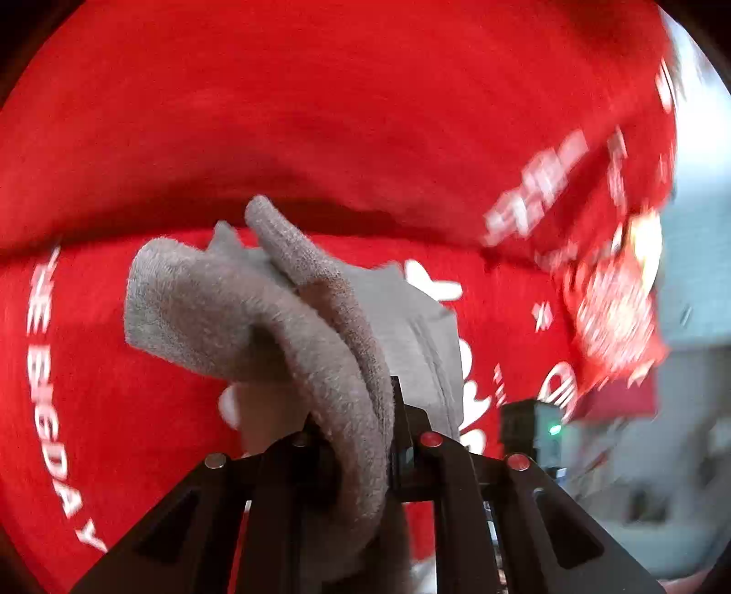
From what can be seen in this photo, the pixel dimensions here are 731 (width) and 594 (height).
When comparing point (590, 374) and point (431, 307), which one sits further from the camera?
point (590, 374)

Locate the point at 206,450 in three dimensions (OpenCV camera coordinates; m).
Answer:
(-0.132, 0.116, 0.179)

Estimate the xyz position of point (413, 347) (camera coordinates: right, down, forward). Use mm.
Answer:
(49, 42, 298)

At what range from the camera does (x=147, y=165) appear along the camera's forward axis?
0.393ft

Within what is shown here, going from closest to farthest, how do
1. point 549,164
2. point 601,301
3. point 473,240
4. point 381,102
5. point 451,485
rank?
1. point 451,485
2. point 381,102
3. point 549,164
4. point 473,240
5. point 601,301

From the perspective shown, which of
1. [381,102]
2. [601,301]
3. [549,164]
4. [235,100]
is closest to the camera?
[235,100]

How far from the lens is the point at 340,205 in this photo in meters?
0.231

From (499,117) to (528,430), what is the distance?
0.836 feet

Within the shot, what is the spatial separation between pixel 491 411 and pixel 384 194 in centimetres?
37.2

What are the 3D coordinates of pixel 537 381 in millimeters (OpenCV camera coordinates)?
(366, 158, 515)

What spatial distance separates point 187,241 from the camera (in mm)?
210

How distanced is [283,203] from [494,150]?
18.9 centimetres

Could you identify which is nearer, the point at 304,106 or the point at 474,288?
the point at 304,106

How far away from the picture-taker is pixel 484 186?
0.819ft

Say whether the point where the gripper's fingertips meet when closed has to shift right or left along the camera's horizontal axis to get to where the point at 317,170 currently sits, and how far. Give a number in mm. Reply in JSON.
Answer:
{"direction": "left", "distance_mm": 36}

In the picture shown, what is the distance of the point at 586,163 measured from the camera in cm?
23.8

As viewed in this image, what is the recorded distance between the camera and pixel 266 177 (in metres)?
0.173

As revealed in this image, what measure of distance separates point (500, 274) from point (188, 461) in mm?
546

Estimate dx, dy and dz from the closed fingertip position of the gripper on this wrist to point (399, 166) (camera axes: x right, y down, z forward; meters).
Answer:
(0.024, -0.146, 0.067)

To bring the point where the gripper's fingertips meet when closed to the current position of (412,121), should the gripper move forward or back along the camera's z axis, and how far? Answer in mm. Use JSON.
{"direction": "forward", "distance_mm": 29}

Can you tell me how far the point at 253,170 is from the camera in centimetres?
16.3

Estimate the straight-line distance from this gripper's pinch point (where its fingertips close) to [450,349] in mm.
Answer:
217

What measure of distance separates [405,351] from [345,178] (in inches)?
7.10

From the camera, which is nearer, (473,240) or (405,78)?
(405,78)

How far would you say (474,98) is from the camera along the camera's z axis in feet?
0.489

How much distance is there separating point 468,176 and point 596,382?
2.425ft

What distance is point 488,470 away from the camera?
0.227 feet
